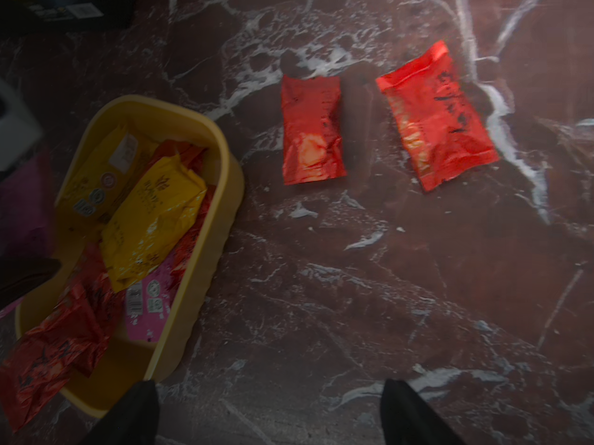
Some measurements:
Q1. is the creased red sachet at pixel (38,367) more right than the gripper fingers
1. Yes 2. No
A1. 2.

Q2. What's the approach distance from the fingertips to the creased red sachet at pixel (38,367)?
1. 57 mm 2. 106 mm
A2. 2.

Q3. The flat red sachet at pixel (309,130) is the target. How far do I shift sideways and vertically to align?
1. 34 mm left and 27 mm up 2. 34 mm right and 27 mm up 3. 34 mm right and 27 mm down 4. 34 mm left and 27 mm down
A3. 2.

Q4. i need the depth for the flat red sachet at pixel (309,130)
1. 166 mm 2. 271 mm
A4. 2.

